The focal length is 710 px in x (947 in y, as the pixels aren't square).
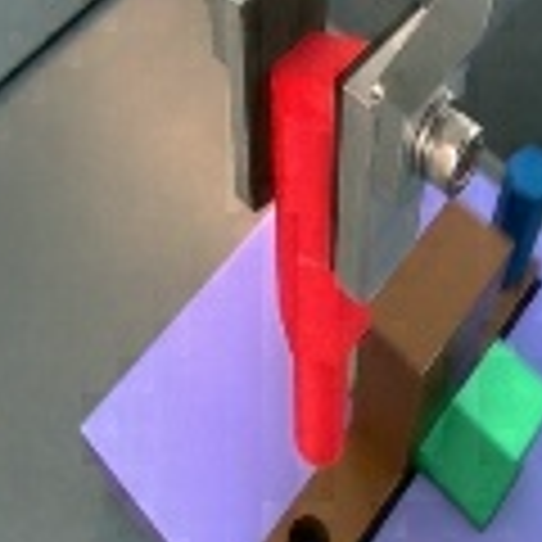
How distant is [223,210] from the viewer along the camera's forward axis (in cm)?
46.3

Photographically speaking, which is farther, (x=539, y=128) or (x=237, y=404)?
(x=539, y=128)

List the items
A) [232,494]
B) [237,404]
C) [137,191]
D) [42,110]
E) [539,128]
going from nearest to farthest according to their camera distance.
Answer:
[232,494], [237,404], [539,128], [137,191], [42,110]

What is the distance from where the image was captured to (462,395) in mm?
278

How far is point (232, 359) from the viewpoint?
1.154 feet

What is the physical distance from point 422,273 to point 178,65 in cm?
29.7

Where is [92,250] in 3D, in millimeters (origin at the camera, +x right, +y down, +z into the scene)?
(-113, -9, 451)

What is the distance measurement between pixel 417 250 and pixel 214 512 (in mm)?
127

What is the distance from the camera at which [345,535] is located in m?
0.300

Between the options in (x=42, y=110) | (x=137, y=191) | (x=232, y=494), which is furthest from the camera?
(x=42, y=110)

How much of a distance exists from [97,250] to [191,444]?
157mm

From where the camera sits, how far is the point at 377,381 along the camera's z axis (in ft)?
0.928

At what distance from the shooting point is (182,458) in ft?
1.080

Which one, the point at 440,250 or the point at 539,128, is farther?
the point at 539,128

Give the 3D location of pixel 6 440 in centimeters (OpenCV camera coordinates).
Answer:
(-14.9, 7.2, 39.5)

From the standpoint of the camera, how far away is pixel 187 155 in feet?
1.585

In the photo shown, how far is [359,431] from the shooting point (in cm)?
32.0

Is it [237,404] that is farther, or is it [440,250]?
[237,404]

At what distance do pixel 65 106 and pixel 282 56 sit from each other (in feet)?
1.296

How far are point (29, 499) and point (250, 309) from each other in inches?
5.71

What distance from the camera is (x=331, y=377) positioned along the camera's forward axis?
173mm

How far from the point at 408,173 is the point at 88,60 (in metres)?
0.444

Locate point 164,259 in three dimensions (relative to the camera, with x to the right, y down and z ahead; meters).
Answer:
(-0.066, -0.005, 0.447)
